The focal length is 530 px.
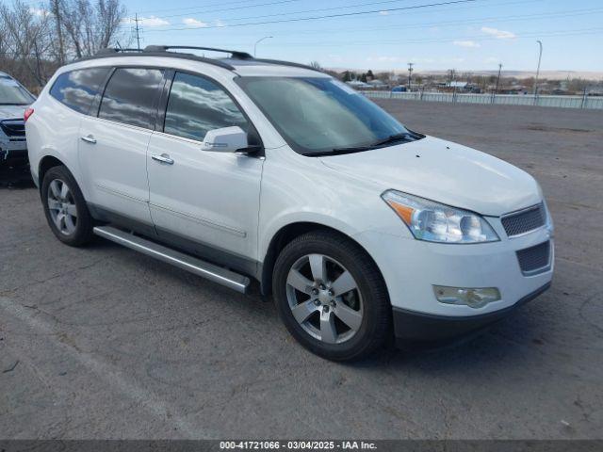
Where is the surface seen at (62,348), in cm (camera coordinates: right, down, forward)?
(-158, 81, 349)

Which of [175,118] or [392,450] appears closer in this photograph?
[392,450]

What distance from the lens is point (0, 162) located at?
8.25 meters

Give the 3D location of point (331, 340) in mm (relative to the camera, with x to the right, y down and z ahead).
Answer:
(190, 733, 3371)

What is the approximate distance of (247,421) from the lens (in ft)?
9.25

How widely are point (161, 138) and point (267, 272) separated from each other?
4.70ft

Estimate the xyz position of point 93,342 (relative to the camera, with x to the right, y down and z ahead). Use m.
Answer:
(-1.41, 0.79, 3.58)

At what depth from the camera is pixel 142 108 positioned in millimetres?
4461

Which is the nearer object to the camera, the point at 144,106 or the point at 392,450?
the point at 392,450

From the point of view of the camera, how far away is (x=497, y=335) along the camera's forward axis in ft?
12.4

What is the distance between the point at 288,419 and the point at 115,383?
108cm

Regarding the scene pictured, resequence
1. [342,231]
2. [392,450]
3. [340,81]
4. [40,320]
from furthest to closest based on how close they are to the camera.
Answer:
[340,81]
[40,320]
[342,231]
[392,450]

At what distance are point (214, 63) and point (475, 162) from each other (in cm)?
212

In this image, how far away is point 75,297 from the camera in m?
4.28

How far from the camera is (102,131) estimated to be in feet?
15.5

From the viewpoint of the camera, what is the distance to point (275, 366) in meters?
3.35

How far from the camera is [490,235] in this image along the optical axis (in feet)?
9.87

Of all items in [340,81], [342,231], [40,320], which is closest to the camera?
[342,231]

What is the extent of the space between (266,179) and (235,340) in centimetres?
114

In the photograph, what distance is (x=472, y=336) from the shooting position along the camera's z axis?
3094 mm

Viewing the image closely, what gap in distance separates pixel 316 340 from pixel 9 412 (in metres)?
1.79

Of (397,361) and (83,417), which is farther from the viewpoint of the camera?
(397,361)

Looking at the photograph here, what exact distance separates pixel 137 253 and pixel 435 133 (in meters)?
14.9
